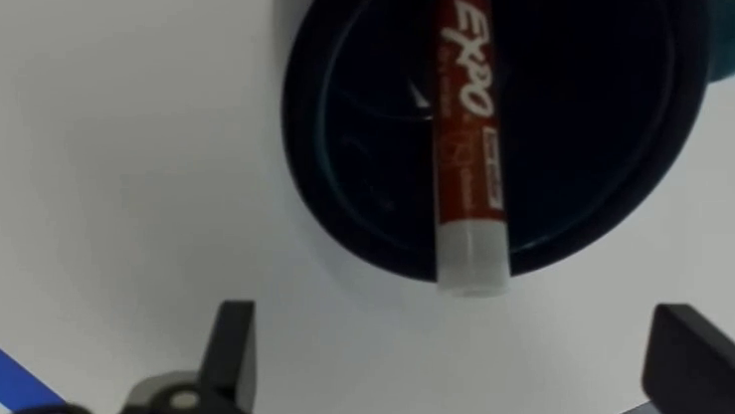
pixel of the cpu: not in this picture
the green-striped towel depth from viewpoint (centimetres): not in view
reddish-brown marker pixel: (x=467, y=111)
d(point (x=45, y=301), point (x=302, y=241)) (centimetres): 11
more distant of point (x=167, y=14) / point (x=508, y=208): point (x=167, y=14)
